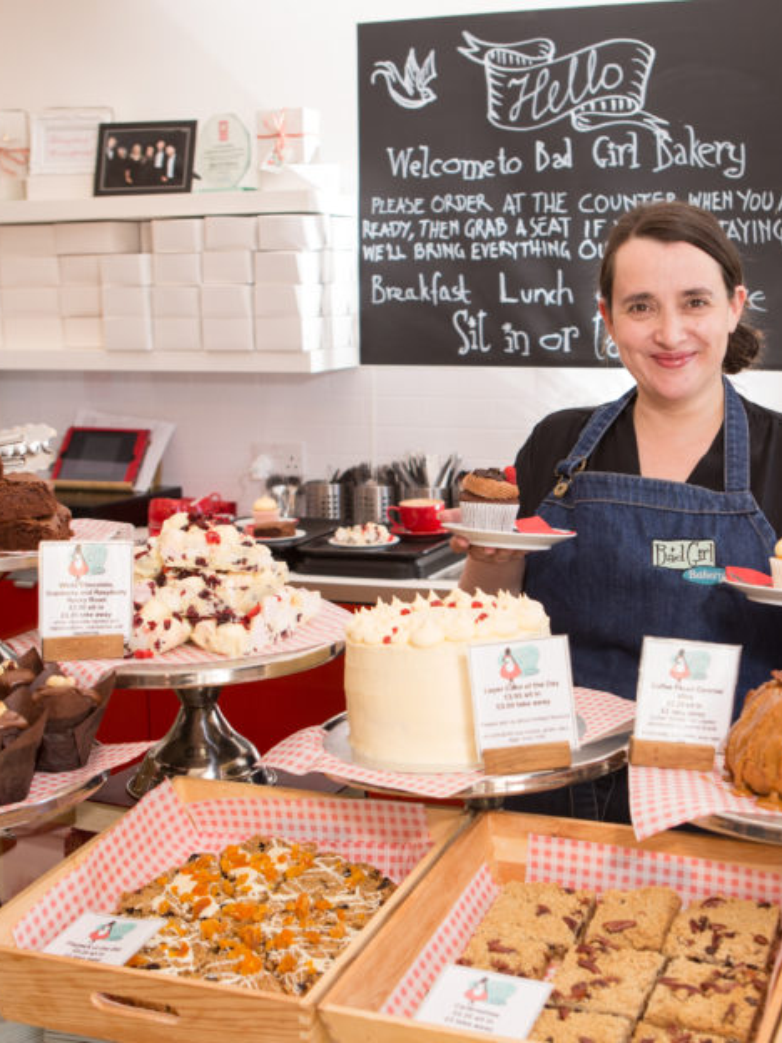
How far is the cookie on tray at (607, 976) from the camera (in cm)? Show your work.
Endpoints: (552, 971), (653, 987)
Physical size ≈ 11.7 cm
Size in pixels = √((653 − 552)² + (987 − 971)²) = 102 px
Focal length ≈ 1310 px
Distance = focal length × physical size ÷ size in pixels = 1310 × 11.7 ÷ 102 = 150.3 cm
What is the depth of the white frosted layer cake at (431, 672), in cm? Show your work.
Endpoints: (346, 634), (549, 634)
Physical size ≈ 27.2 cm
Size in pixels = 549 − 346 = 203 px
Distance = focal length × physical size ÷ size in pixels = 1310 × 27.2 ÷ 203 = 175.5 cm
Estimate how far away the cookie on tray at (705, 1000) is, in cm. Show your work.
Endpoints: (654, 987), (762, 1009)
Physical size ≈ 12.3 cm
Size in pixels = √((762 − 654)² + (1009 − 987)²) = 110 px
Distance = focal length × physical size ÷ size in pixels = 1310 × 12.3 ÷ 110 = 146.5 cm
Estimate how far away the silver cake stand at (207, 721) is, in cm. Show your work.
Endpoints: (114, 676), (344, 650)
Physical size ≈ 39.3 cm
Size in pixels = √((344 − 114)² + (676 − 650)²) = 231 px
Distance = focal length × physical size ÷ size in pixels = 1310 × 39.3 ÷ 231 = 222.9 cm
